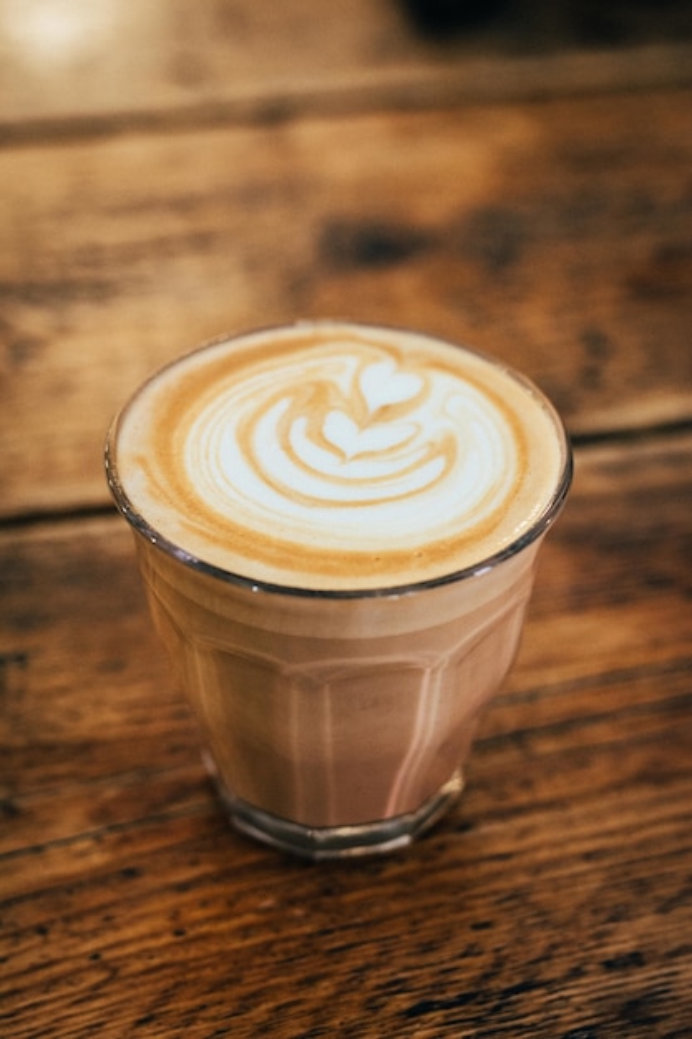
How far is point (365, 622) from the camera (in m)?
0.301
